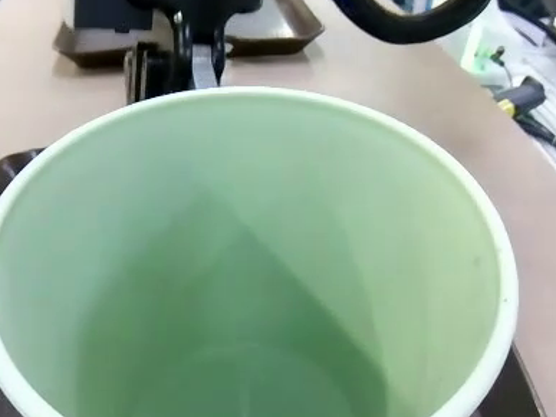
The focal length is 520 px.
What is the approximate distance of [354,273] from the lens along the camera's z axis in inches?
5.12

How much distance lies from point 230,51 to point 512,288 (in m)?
0.480

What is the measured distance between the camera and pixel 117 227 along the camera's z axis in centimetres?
11.9

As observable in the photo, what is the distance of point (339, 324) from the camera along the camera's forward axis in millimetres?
139

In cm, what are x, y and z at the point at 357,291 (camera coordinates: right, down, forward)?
(2.0, 2.1, 13.1)

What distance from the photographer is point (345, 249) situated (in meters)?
0.130

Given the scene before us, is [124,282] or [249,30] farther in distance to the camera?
[249,30]

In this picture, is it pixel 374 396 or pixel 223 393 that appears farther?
pixel 223 393

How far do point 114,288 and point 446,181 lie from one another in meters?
0.081

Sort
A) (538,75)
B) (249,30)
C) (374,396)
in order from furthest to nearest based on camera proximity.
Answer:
(538,75) → (249,30) → (374,396)

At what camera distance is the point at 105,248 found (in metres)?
0.117

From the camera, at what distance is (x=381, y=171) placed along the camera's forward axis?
11.6cm

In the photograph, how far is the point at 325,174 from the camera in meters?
0.125

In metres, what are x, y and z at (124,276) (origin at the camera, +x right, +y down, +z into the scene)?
(-0.038, 0.017, 0.124)

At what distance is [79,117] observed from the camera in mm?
426

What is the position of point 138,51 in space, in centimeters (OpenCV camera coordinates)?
(-6.3, -7.3, 22.8)

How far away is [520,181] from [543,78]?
68.7 centimetres

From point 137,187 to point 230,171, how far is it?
0.023 meters

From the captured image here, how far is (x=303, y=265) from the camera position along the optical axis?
0.451 feet

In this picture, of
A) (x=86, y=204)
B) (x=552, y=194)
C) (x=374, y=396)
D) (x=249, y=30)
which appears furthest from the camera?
(x=249, y=30)

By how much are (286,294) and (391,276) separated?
0.034 metres

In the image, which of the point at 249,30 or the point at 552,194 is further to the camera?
the point at 249,30

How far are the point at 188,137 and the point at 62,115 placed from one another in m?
0.354
